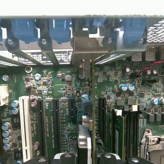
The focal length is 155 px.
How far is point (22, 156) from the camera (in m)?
0.22
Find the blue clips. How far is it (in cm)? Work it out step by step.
Location: (58, 29)
Endpoints: (49, 31), (70, 31)
Span in the image = 70 - 49 = 21 px
Real span ~ 1.2 cm
Distance = focal length * real span / span in the image = 155 * 1.2 / 21 = 8.9 cm
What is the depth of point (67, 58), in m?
0.21
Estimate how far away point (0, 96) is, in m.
0.19
